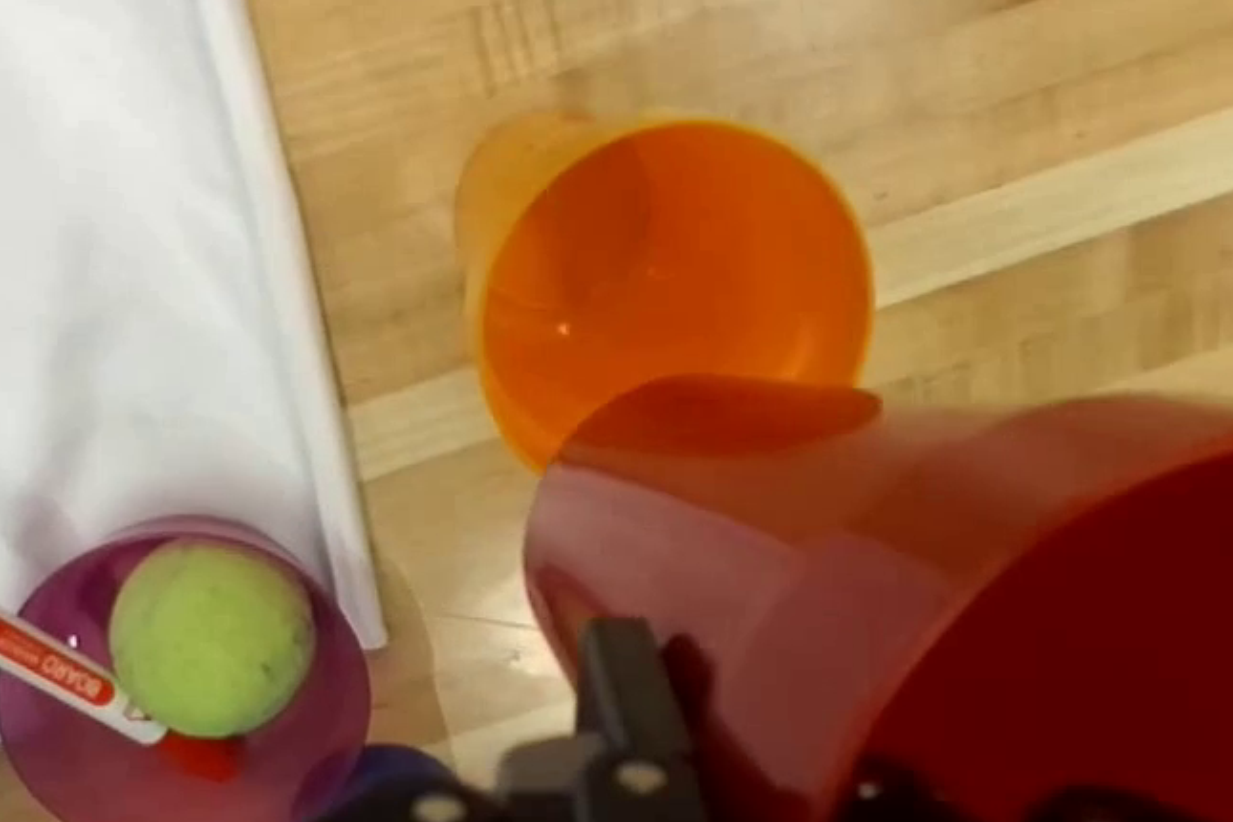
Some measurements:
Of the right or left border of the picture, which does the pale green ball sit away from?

right

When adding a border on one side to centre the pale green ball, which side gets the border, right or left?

left

